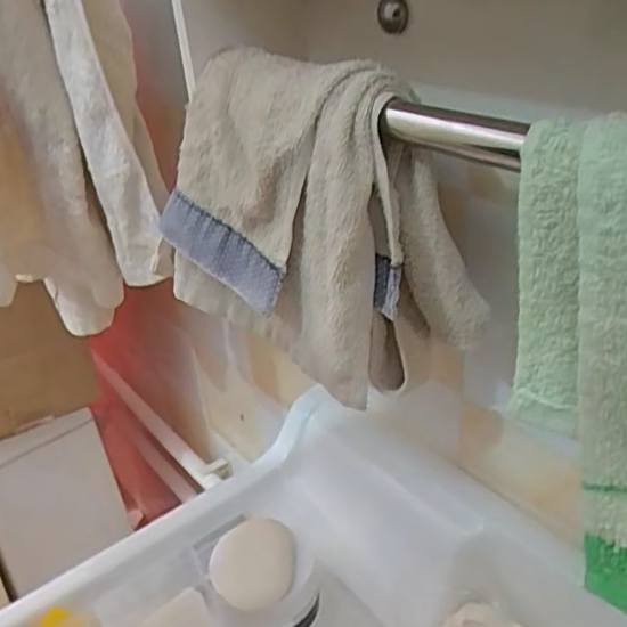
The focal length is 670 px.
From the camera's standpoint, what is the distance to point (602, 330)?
23.8cm

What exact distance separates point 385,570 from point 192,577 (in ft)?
0.455

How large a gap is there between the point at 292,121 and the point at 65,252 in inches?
11.49

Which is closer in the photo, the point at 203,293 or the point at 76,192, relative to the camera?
the point at 203,293

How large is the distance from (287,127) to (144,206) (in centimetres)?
19.7

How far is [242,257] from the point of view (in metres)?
0.402

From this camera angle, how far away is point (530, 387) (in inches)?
11.12

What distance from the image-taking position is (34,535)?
826mm

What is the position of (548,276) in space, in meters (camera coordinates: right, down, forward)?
(0.092, -0.014, 0.262)

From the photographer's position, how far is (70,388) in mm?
753

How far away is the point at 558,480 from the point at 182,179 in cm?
30.2

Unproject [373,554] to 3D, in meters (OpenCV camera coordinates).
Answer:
(0.044, 0.178, 0.493)

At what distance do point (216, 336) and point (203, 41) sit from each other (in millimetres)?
429

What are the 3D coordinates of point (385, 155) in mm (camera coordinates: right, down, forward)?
(34, -74, 312)

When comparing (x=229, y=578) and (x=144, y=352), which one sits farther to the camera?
(x=144, y=352)

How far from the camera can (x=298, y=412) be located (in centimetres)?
60.6

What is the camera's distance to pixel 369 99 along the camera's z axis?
30.8 centimetres

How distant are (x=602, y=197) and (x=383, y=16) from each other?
207 millimetres

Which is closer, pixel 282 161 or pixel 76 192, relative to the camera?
pixel 282 161

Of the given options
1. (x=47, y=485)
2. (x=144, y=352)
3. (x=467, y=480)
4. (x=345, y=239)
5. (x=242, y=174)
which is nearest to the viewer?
(x=345, y=239)

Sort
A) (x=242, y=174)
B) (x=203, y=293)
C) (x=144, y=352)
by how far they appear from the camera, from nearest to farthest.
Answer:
(x=242, y=174) → (x=203, y=293) → (x=144, y=352)

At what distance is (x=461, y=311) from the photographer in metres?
0.350

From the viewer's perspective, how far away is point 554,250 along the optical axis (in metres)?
0.255
